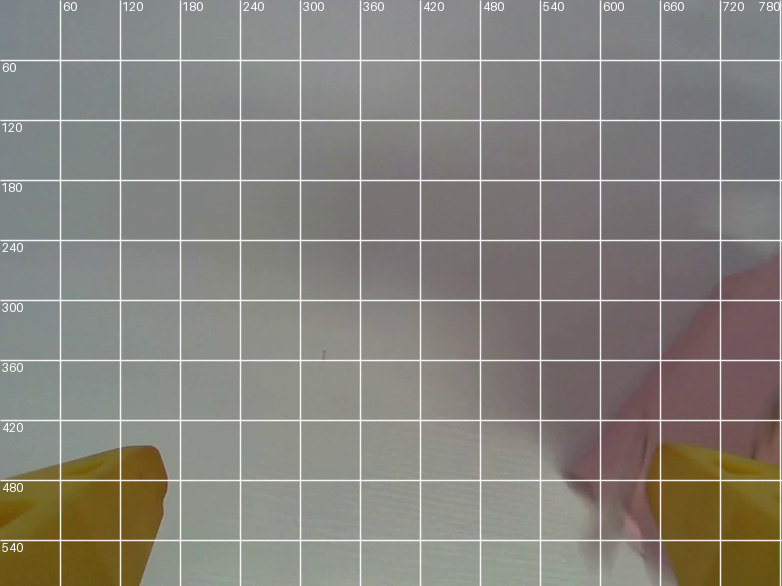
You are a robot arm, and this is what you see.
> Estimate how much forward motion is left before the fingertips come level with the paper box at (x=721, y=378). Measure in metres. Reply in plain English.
0.152 m more.
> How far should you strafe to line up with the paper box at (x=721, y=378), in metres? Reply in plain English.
Roughly 0.183 m right for the paper box at (x=721, y=378).
